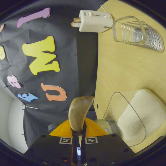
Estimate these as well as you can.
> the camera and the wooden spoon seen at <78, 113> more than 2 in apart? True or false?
True.
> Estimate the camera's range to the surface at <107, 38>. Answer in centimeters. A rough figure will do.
Estimated at 40 cm.
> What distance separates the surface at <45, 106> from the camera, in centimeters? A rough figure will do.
Its depth is about 100 cm.
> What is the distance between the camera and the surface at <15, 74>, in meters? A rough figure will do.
0.59 m from the camera.
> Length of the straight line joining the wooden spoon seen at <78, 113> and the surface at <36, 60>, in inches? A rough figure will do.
Looks like 26 in.
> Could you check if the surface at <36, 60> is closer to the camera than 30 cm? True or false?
False.
